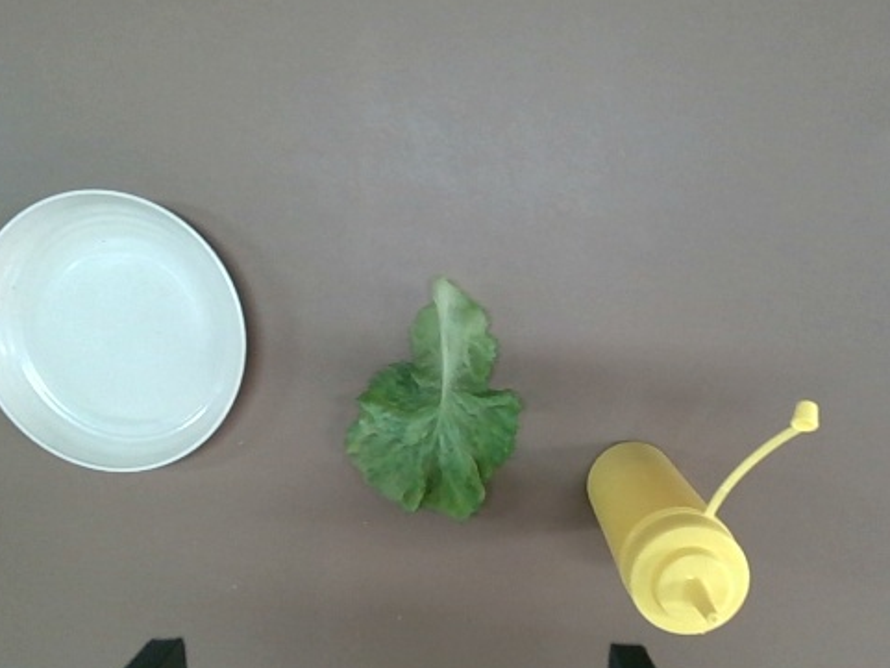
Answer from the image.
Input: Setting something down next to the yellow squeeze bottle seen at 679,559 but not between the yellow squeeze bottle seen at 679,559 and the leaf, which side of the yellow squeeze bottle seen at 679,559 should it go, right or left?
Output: right
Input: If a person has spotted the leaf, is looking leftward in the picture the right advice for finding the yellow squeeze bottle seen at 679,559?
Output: no
